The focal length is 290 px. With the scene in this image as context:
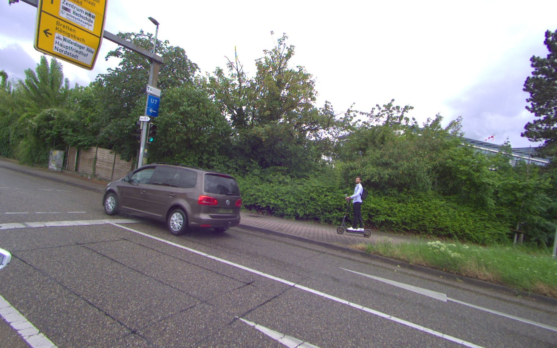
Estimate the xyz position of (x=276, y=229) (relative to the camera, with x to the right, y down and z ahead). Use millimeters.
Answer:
(-103, 1452, 9071)

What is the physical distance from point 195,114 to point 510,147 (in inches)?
629

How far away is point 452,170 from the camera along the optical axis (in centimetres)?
1276

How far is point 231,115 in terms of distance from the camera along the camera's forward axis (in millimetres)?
17866

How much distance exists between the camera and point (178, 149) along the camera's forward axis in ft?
45.0

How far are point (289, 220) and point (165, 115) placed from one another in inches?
270

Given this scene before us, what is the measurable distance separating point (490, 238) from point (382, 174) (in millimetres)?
5065

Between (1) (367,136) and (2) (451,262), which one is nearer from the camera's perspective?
(2) (451,262)

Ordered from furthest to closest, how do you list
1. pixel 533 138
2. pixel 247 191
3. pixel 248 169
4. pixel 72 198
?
pixel 533 138 > pixel 248 169 > pixel 72 198 > pixel 247 191

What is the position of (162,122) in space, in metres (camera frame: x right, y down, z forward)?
(-5.06, -2.49, 12.40)

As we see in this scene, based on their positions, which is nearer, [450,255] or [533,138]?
[450,255]

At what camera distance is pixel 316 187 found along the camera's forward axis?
12.6 meters

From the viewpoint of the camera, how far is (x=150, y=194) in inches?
283

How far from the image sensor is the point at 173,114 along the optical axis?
12.0 m

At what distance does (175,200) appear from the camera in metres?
6.82

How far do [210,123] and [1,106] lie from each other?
84.1ft

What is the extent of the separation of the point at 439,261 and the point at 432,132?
1115cm

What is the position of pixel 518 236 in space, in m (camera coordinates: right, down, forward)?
(10.98, 2.42, 13.15)

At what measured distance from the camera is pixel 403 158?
42.2 ft

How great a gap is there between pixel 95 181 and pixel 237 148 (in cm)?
911

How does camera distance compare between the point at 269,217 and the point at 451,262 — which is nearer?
the point at 451,262

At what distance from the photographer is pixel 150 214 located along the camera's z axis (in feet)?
23.4

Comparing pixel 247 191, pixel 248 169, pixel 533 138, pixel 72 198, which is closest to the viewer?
pixel 247 191
